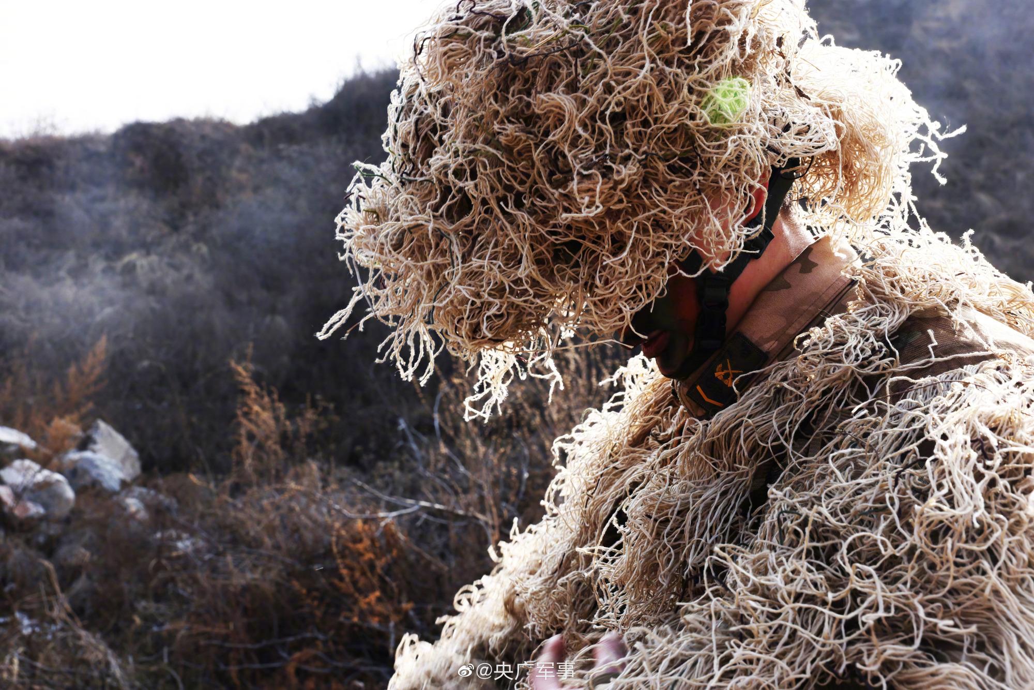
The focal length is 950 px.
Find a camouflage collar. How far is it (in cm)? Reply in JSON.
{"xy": [770, 326], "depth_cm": 63.6}
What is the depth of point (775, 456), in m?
0.59
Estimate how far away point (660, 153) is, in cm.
58.1
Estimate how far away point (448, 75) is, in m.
0.60
